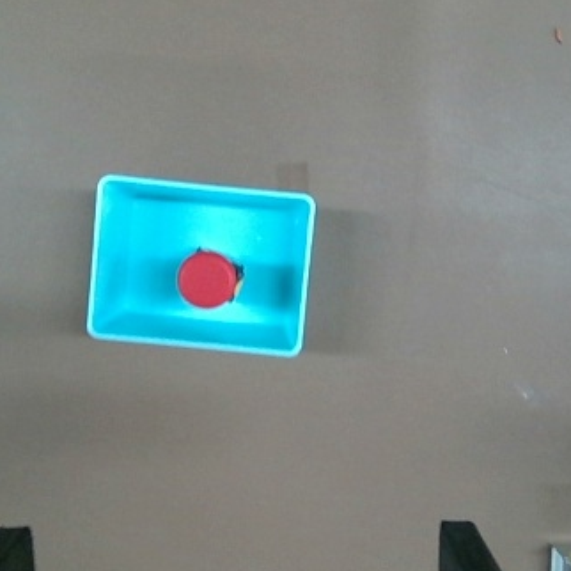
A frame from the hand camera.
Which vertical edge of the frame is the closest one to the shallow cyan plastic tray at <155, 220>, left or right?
left
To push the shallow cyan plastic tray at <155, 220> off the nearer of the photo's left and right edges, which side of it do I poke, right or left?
right
